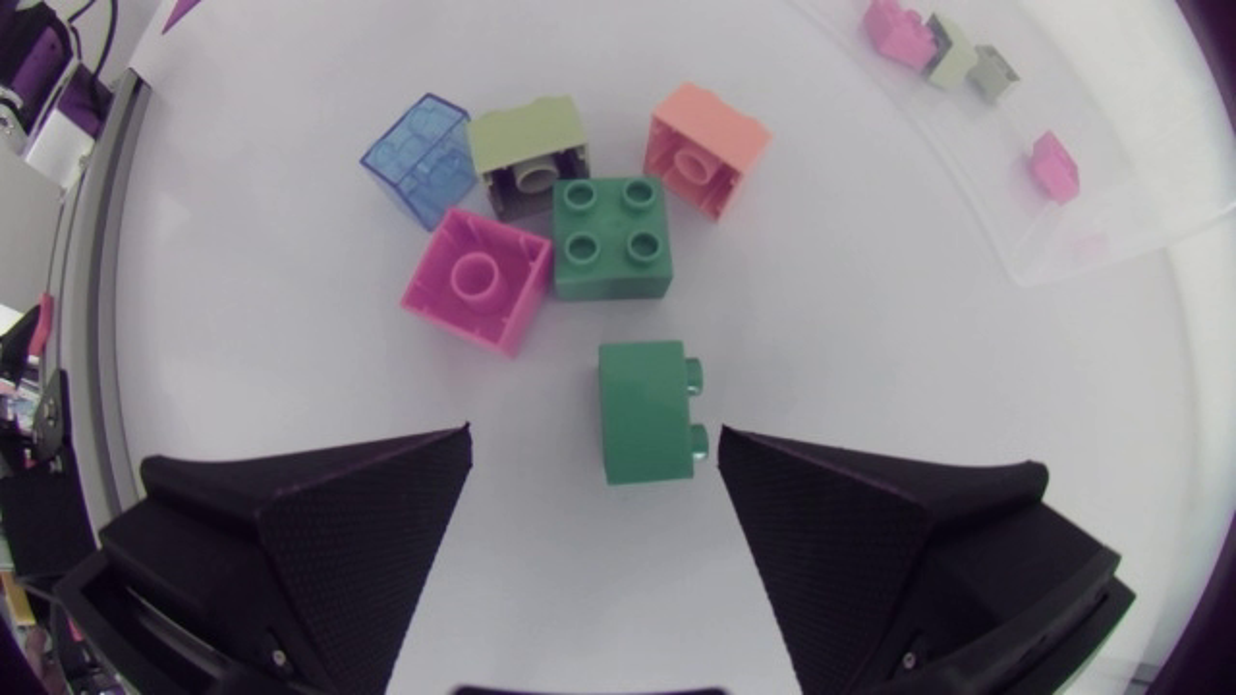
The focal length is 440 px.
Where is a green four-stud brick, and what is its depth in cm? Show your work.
Location: (613, 236)
Opposite edges: (553, 241), (667, 236)
Size in pixels = sqrt((667 - 553)**2 + (241 - 236)**2) = 114 px
Actual size ~ 3.0 cm
Depth = focal length * actual size / size in pixels = 440 * 3.0 / 114 = 11.6 cm
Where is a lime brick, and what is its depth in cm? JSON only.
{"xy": [530, 149], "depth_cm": 11.0}
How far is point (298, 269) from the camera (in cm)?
13.5
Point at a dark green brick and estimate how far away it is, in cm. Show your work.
Location: (647, 410)
Opposite edges: (649, 342), (657, 481)
Size in pixels = sqrt((657 - 649)**2 + (481 - 342)**2) = 139 px
Actual size ~ 3.1 cm
Depth = focal length * actual size / size in pixels = 440 * 3.1 / 139 = 9.8 cm
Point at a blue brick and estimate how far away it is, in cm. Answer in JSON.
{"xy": [418, 157], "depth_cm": 11.3}
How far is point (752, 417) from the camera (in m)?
0.123
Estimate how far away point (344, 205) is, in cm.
14.1
